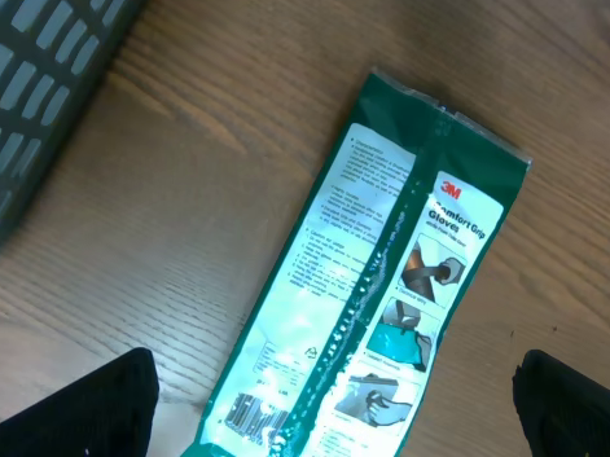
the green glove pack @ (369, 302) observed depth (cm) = 28
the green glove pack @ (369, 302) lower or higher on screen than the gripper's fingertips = higher
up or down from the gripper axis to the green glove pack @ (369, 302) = down
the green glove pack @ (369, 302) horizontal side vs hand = right
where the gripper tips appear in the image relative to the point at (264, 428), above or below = above
